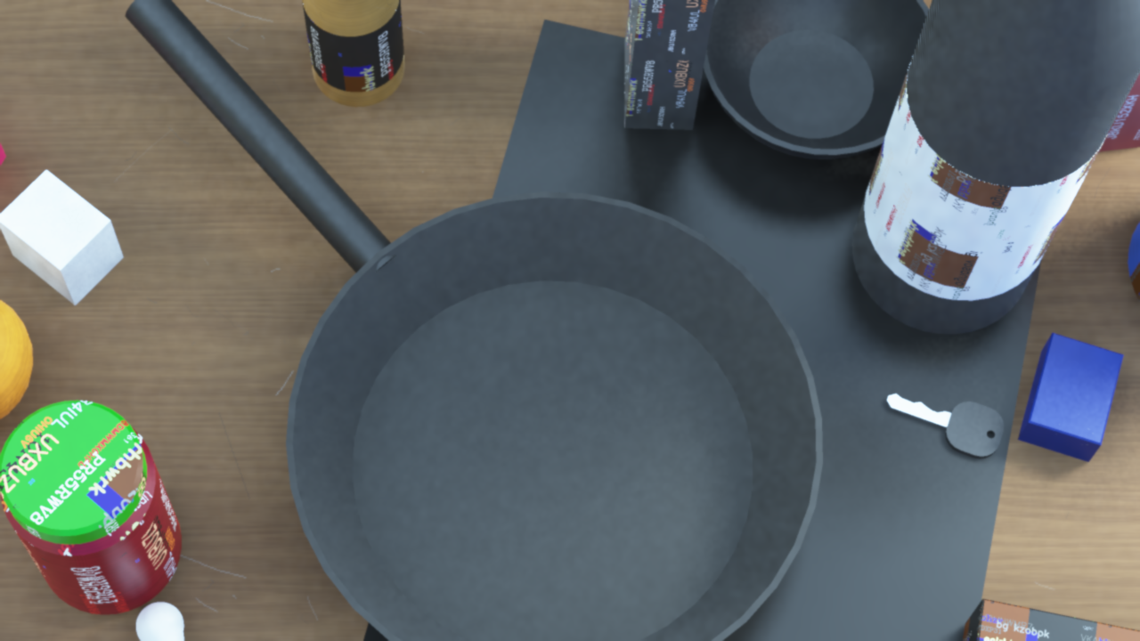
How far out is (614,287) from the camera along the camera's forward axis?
1.068m

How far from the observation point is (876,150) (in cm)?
110.9

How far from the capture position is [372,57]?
42.10 inches

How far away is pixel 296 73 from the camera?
3.662ft

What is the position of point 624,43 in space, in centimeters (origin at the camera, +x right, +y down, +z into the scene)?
(2.8, -14.0, 112.7)

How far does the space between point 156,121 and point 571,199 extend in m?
0.218

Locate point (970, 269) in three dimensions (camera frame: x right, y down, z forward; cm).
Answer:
(18.0, -2.3, 100.2)

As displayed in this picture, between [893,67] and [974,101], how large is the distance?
235 mm

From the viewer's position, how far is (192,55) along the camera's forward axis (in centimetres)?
104.0

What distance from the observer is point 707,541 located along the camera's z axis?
1020 millimetres

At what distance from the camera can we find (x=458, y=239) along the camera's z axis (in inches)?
41.14

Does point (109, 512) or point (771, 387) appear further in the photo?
point (771, 387)

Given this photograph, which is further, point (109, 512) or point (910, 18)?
point (910, 18)

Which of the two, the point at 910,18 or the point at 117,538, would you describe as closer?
the point at 117,538

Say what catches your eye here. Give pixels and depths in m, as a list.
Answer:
- jar (90, 507): 0.903 m
- key (959, 425): 1.048 m

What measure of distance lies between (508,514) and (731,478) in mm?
105

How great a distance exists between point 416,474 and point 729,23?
27.9 centimetres

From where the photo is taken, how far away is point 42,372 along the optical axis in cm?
104.7
